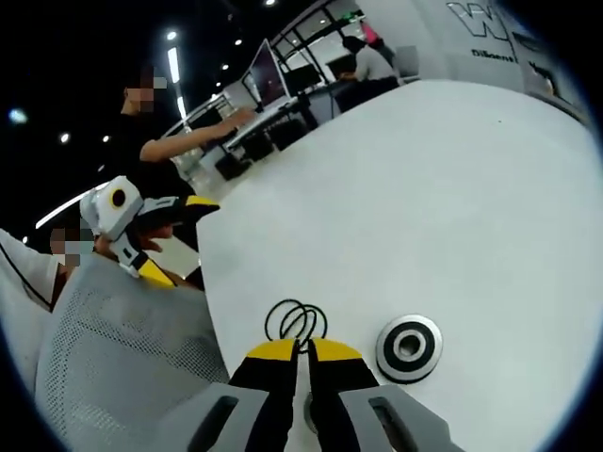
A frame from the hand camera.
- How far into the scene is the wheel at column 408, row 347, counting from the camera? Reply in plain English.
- It's 93 mm away.
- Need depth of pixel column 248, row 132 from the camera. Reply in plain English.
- It's about 514 mm away.
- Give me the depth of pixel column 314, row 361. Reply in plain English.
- 81 mm or so.
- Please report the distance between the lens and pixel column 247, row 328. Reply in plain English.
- 177 mm.
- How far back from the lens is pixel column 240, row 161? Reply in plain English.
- The depth is 3527 mm.
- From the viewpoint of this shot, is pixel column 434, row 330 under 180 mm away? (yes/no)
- yes
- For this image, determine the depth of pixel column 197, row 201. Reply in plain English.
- 228 mm or so.
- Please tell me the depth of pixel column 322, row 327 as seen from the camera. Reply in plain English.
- Roughly 146 mm.
